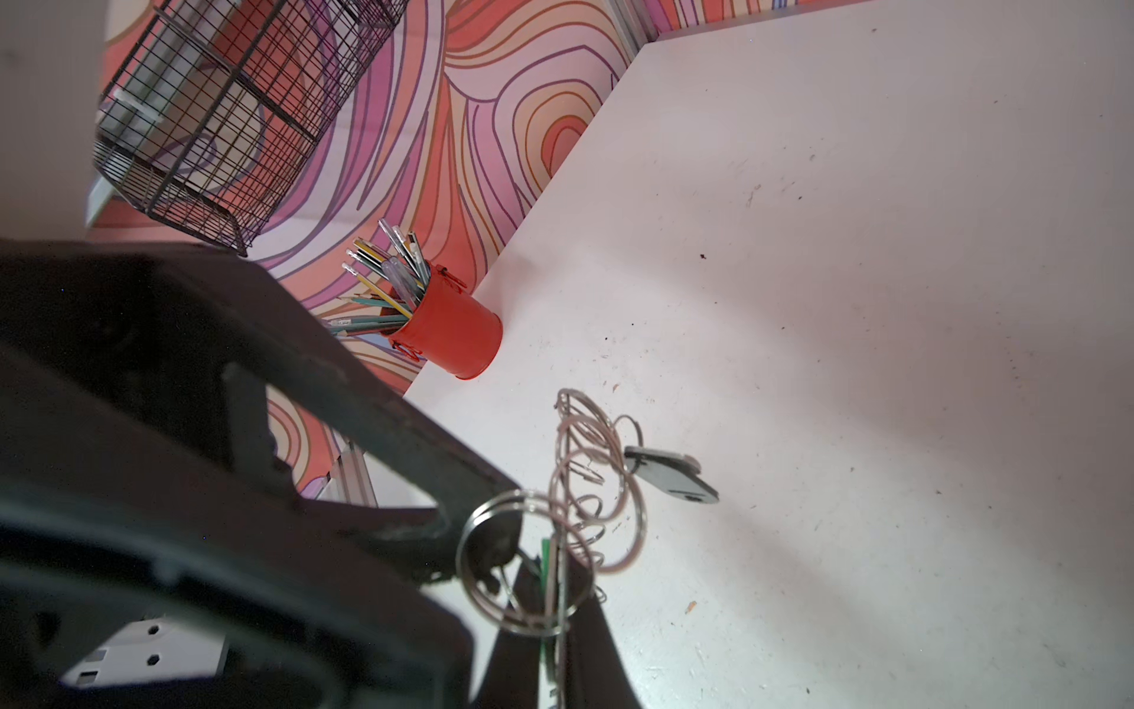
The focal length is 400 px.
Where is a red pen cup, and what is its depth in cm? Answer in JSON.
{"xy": [450, 333], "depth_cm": 44.7}
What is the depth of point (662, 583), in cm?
27.2
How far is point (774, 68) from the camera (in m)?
0.412
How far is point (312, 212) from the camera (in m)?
0.489
